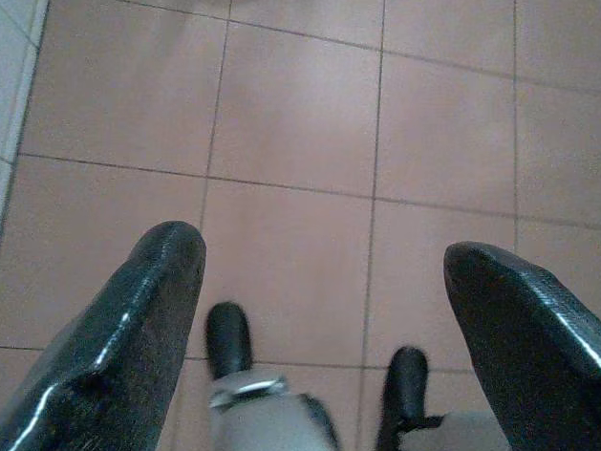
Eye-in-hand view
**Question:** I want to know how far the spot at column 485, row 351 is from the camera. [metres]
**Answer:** 0.083

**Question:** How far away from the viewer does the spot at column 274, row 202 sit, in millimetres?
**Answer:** 656

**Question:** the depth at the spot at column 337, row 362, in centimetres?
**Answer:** 64.0

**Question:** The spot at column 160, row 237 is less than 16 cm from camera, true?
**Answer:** yes

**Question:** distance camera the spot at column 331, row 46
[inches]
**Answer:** 28.1

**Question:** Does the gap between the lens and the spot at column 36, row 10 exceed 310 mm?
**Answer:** yes

